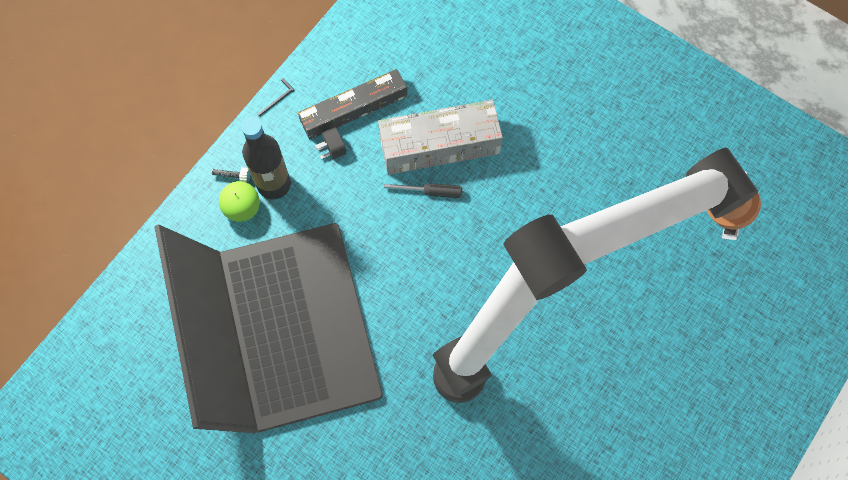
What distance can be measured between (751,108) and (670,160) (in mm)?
185

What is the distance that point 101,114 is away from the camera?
2.425 m

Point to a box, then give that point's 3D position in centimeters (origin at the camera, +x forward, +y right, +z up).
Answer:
(353,103), at (161.3, -12.3, 23.9)

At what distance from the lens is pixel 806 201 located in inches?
63.04

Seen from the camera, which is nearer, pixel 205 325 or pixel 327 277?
pixel 205 325

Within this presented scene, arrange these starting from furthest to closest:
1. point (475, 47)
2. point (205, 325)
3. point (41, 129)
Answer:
1. point (41, 129)
2. point (475, 47)
3. point (205, 325)

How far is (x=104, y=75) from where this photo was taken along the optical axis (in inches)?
96.91

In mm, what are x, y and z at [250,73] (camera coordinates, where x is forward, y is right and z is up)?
(2467, -464, 445)

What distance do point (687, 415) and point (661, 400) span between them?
0.153ft

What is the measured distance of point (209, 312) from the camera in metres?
1.436

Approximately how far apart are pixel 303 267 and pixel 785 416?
32.31 inches

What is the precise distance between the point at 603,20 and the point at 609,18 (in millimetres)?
12

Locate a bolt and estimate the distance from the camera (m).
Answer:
[234, 174], 1.589 m

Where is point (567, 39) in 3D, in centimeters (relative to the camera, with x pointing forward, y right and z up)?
(169.9, 26.4, 36.9)

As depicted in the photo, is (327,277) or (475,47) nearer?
(327,277)

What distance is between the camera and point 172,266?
53.96 inches

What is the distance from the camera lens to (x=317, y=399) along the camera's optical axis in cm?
147.4

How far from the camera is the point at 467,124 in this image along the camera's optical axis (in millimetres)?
1566

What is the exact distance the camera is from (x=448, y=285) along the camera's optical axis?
1548 mm
